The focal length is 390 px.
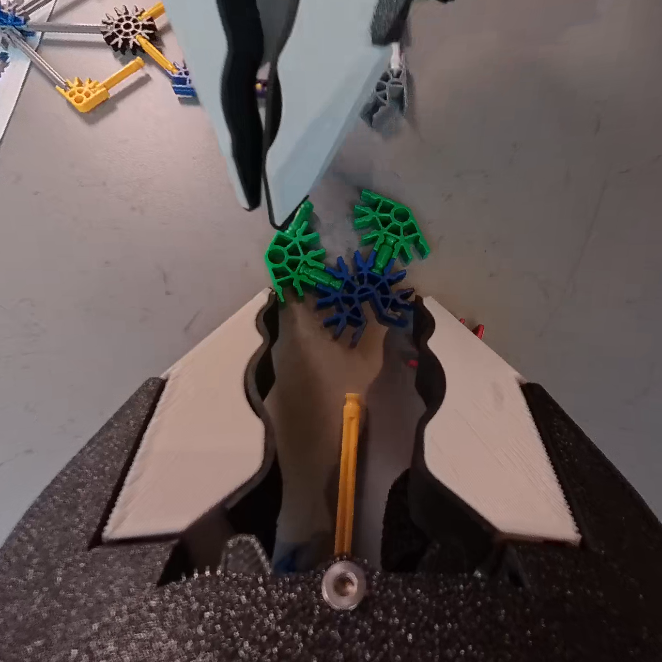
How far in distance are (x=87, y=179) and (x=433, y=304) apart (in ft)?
0.491

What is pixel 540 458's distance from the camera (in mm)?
72

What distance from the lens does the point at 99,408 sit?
0.477ft

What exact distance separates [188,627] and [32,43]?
0.788 ft

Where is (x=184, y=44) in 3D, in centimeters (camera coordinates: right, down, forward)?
(-3.9, -7.8, 11.0)

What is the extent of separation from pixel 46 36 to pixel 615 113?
264 millimetres

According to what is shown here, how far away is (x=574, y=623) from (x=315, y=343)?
0.381 feet

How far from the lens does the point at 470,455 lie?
7.3cm

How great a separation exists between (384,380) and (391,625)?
0.341ft

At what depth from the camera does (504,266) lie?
6.33 inches

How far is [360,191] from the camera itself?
0.553ft

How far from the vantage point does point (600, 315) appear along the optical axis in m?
0.155

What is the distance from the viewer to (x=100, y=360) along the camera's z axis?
0.150m

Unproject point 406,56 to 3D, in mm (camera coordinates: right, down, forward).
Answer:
(37, -130, 186)

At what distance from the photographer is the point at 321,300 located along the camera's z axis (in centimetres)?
15.1

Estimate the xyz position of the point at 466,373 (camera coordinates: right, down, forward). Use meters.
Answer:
(0.034, 0.010, 0.095)

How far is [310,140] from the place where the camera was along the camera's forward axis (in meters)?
0.112

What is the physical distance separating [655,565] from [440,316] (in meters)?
0.075
